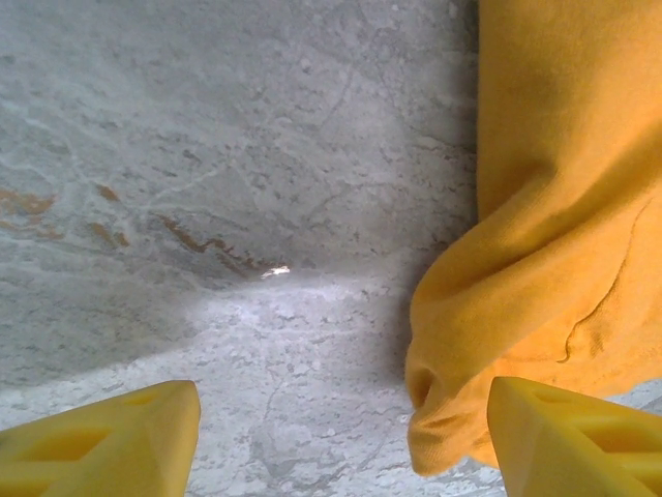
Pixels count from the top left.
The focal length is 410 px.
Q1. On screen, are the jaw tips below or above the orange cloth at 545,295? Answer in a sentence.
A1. In the shot, the jaw tips are below the orange cloth at 545,295.

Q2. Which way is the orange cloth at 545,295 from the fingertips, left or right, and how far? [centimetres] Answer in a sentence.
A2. The off-center distance of the orange cloth at 545,295 from the gripper centerline is 5.2 cm right.

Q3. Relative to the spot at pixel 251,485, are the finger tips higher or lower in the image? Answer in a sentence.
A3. In the image, the finger tips appear higher than the spot at pixel 251,485.

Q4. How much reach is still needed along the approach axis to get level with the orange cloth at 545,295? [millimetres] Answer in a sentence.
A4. The forward distance from the fingertips along the tool axis to the orange cloth at 545,295 is 19 mm.

